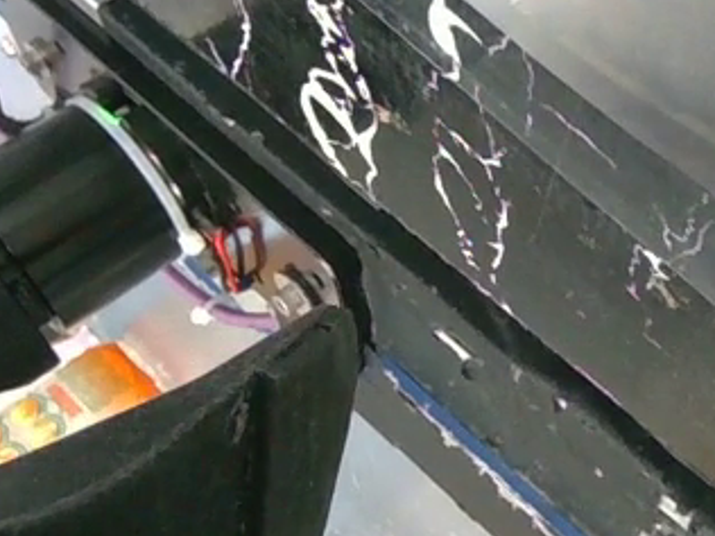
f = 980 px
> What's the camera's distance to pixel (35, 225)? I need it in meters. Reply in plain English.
It's 0.323 m away.
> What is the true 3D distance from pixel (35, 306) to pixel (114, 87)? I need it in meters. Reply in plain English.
roughly 0.075 m
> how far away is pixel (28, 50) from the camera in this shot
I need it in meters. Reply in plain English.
About 0.406 m from the camera.
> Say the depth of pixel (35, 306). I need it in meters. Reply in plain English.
Depth: 0.321 m.
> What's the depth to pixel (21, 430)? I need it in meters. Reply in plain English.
0.750 m from the camera.
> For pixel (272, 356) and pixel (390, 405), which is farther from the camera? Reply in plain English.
Pixel (390, 405) is farther.
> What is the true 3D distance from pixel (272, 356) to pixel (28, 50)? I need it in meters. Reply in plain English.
About 0.316 m, straight-line.
